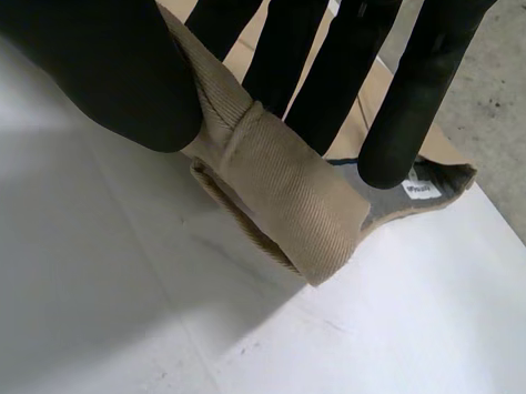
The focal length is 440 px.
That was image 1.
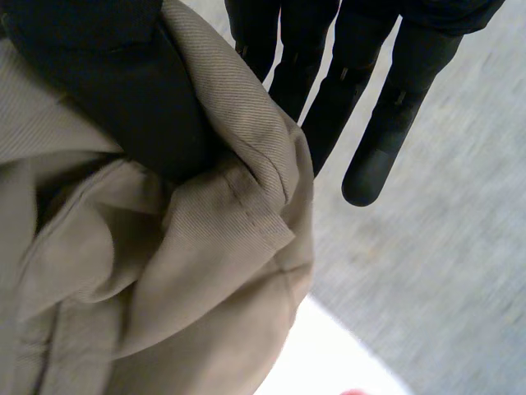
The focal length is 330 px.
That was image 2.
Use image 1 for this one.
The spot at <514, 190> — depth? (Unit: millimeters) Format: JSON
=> {"result_mm": 554}
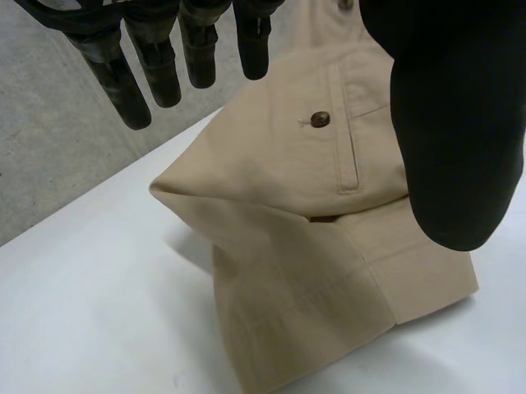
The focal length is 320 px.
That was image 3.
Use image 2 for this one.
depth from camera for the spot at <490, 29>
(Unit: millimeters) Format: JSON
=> {"result_mm": 439}
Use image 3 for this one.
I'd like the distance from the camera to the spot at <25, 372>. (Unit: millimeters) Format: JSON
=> {"result_mm": 242}
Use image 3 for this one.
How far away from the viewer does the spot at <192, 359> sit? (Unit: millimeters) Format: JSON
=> {"result_mm": 199}
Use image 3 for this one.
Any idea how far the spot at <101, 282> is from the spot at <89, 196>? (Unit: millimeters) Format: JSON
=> {"result_mm": 293}
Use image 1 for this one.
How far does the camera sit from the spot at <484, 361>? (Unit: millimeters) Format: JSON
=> {"result_mm": 202}
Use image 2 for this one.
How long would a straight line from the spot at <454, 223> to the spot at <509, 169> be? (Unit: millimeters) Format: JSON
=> {"result_mm": 113}
